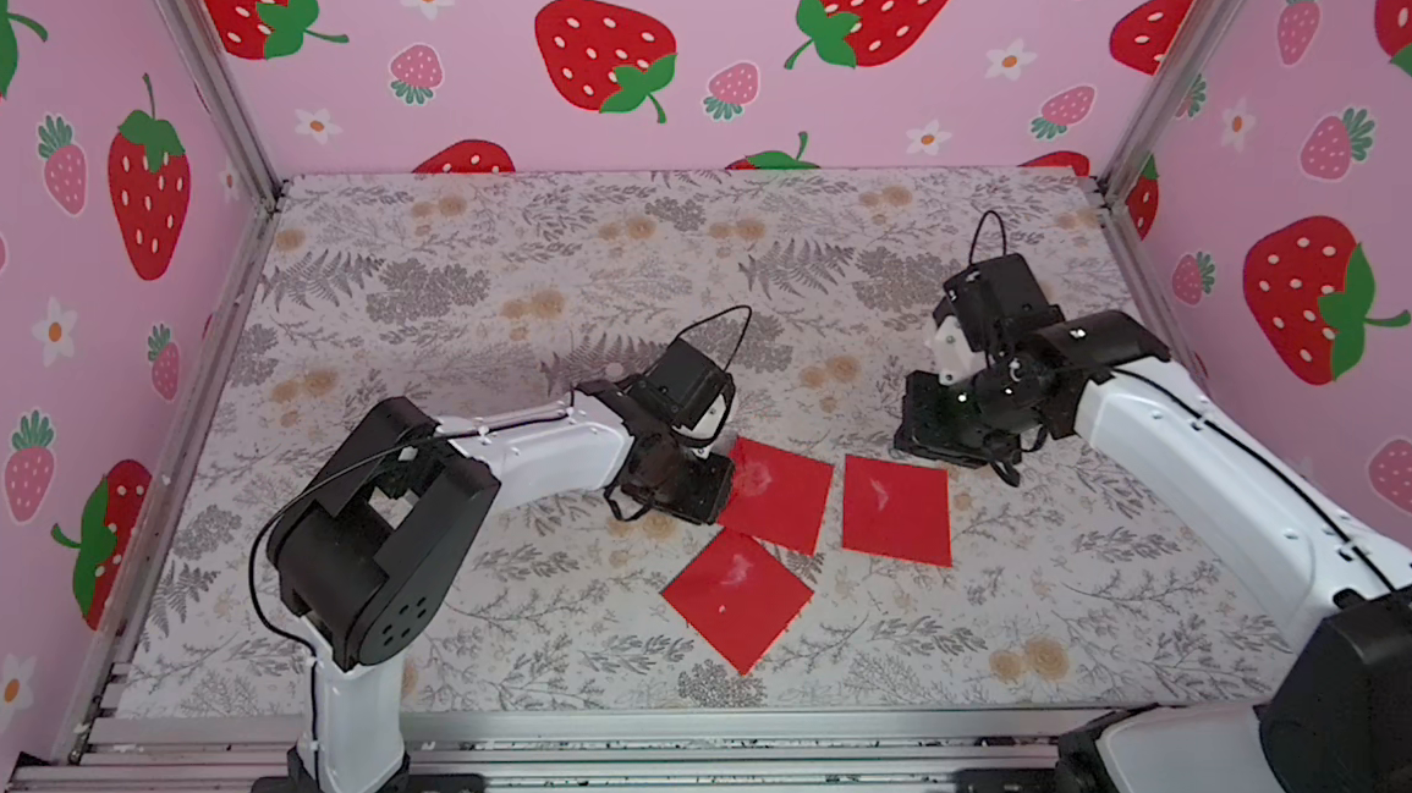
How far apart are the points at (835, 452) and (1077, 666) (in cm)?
29.8
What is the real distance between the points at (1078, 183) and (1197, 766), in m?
0.85
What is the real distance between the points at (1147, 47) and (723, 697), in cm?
91.3
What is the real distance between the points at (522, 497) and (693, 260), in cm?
61.2
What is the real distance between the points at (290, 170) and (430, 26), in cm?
32.8
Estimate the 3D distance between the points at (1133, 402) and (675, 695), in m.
0.50
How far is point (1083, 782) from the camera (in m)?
0.66
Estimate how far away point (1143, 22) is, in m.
1.09
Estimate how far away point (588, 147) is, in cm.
123.2
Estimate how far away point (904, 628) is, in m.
0.86
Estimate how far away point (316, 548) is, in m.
0.51
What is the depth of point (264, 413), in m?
1.01
